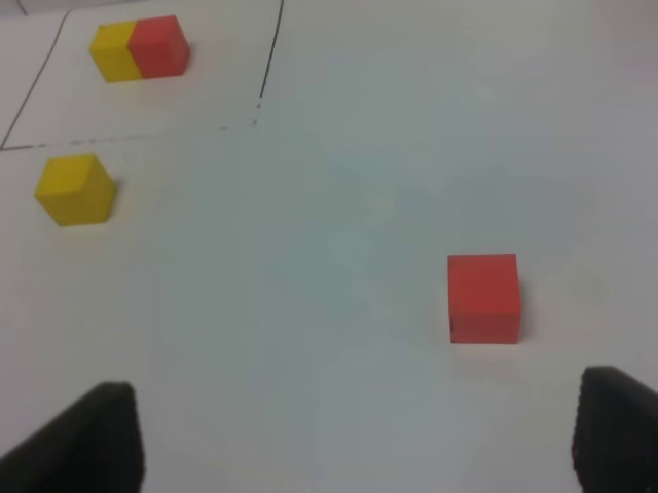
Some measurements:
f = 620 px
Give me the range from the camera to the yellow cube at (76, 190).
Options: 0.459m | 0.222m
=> 0.459m
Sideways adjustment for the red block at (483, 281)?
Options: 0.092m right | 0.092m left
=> 0.092m right
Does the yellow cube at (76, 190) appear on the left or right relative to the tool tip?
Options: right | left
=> left
